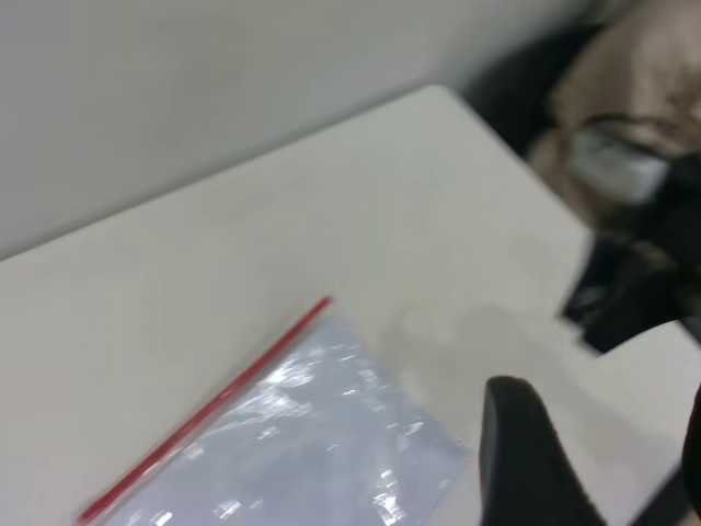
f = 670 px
Depth of the spot at (53, 111) from the viewer? I need it in centimeters. A rough figure will do. Answer: roughly 57 cm
Not the pixel distance, the real one: how far is the bag near (307, 449) from the spot at (336, 499)? I need it in centimeters. A rough figure will do. Answer: roughly 6 cm
Who is nearer to the camera, the spot at (336, 499) or the spot at (440, 376)? Answer: the spot at (336, 499)
